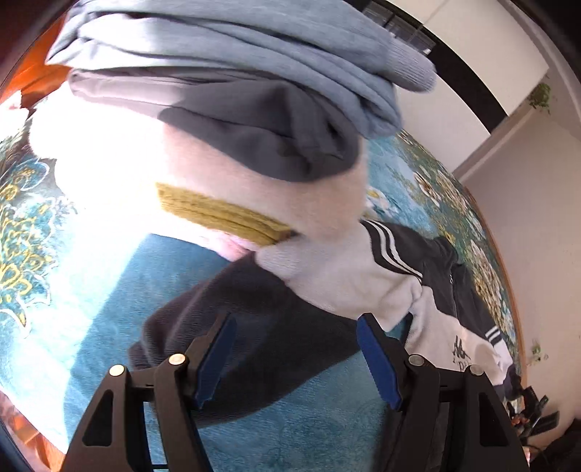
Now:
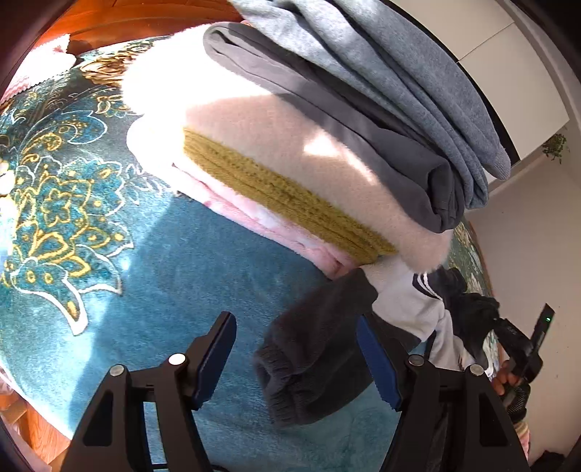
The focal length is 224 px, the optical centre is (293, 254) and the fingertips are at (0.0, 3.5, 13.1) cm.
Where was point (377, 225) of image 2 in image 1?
[231, 194]
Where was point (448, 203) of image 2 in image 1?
[313, 136]
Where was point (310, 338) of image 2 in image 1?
[165, 334]
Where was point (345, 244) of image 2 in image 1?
[225, 226]
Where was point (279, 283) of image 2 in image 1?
[176, 280]
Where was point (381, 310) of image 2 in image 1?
[320, 297]
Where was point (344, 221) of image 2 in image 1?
[207, 201]
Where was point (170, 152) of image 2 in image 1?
[81, 180]
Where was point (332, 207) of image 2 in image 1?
[182, 189]
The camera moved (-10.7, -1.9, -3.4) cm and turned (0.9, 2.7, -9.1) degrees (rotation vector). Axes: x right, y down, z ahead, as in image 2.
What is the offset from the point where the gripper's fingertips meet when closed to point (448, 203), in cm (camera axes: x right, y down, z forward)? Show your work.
In image 1: (313, 136)
Lens distortion: too large to triangulate
Depth: about 14.2 cm
Right of the camera: about 12.2 cm
Down from the camera: about -4.0 cm
Offset = (right, down, depth) - fingertips = (12.2, -4.0, 14.2) - (0.0, 3.5, 13.1) = (12.2, -7.5, 1.1) cm
Would the fingertips close on that exact spot? no
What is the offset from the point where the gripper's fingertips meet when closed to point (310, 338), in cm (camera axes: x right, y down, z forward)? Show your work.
In image 1: (165, 334)
Lens distortion: too large to triangulate
Depth: about 15.1 cm
Right of the camera: about 1.2 cm
Down from the camera: about 6.0 cm
Offset = (right, down, depth) - fingertips = (1.2, 6.0, 15.1) - (0.0, 3.5, 13.1) = (1.2, 2.5, 2.0) cm
Would the fingertips close on that exact spot? no
